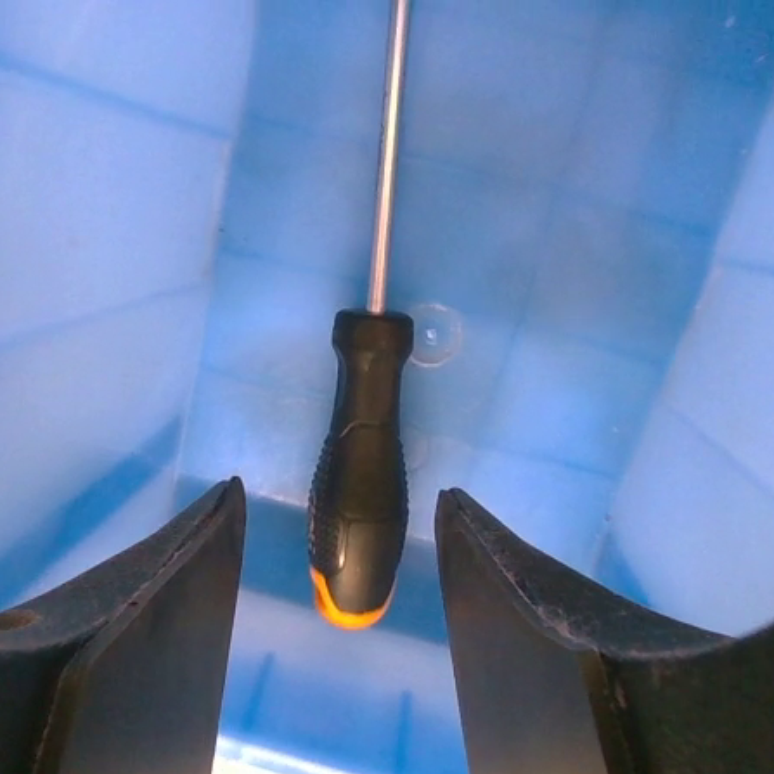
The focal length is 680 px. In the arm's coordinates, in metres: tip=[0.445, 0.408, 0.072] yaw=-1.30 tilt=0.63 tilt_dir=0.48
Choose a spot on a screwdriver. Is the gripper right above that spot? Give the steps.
Screwdriver: at (361, 485)
Going straight down, the gripper lands at: (353, 466)
Gap right in the picture ≈ 0.002 m
Gap up in the picture ≈ -0.005 m
Picture right, in the arm's axes = (cos(yaw), sin(yaw)) = (cos(-1.30), sin(-1.30)) = (0.267, -0.964)
Picture up, in the arm's axes = (-sin(yaw), cos(yaw)) = (0.964, 0.267)
Move = gap right * picture right + gap up * picture up = 0.002 * (0.267, -0.964) + (-0.005) * (0.964, 0.267) = (-0.004, -0.003) m
New position = tip + move = (0.445, 0.408) + (-0.004, -0.003) = (0.441, 0.405) m
Distance to move = sqrt((-0.004)^2 + (-0.003)^2) = 0.005 m
Lined up (within 0.02 m)? 0.005 < 0.02, so yes
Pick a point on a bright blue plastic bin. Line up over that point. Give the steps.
Bright blue plastic bin: at (113, 198)
Going straight down, the gripper lands at: (353, 466)
Gap right in the picture ≈ -0.038 m
Gap up in the picture ≈ 0.064 m
Picture right, in the arm's axes = (cos(yaw), sin(yaw)) = (cos(-1.30), sin(-1.30)) = (0.267, -0.964)
Picture up, in the arm's axes = (-sin(yaw), cos(yaw)) = (0.964, 0.267)
Move = gap right * picture right + gap up * picture up = -0.038 * (0.267, -0.964) + 0.064 * (0.964, 0.267) = (0.052, 0.054) m
New position = tip + move = (0.445, 0.408) + (0.052, 0.054) = (0.497, 0.462) m
Distance to move = sqrt(0.052^2 + 0.054^2) = 0.075 m
Lined up to begin with (within 0.02 m)? 0.075 >= 0.02, so no
